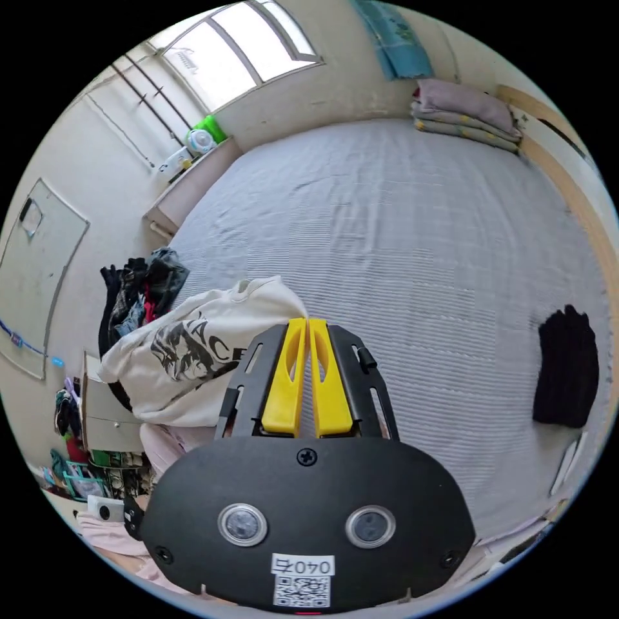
Q1. Compute the depth difference, point (272, 160) minus point (225, 467). Reply in plain English.
A1. Around 0.768 m, I think.

Q2. Depth of point (396, 225) from the viewer? Reply in plain English.
A2. About 0.358 m from the camera.

Q3. If you measured from the camera, would point (286, 276) or point (407, 396) be closer? Reply in plain English.
A3. Should be point (407, 396).

Q4. Is point (342, 279) more than 0.46 m from where the picture was taken?
A4. no

Q5. Is the separation between point (429, 267) and the camera under 0.71 m?
A5. yes

Q6. Distance from point (429, 267) to point (407, 396)? Reply in plain English.
A6. roughly 0.238 m

Q7. Taking depth into account, what's the distance between point (342, 279) and point (286, 276)? Reply in plain English.
A7. Straight line: 0.130 m.

